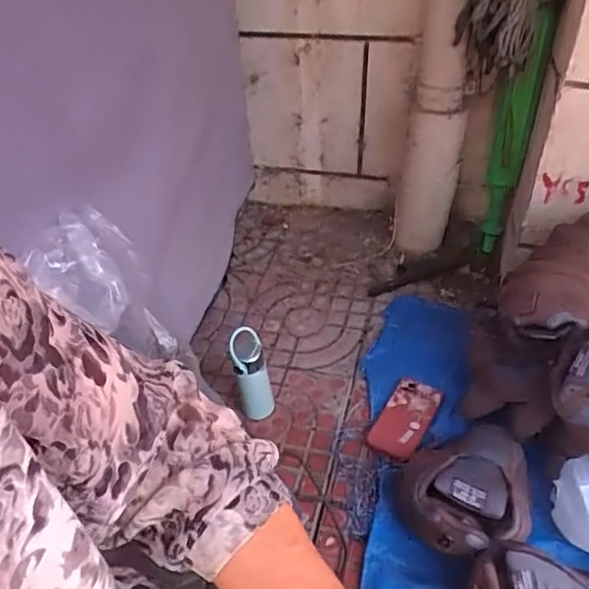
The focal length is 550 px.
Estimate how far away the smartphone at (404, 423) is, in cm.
91.2
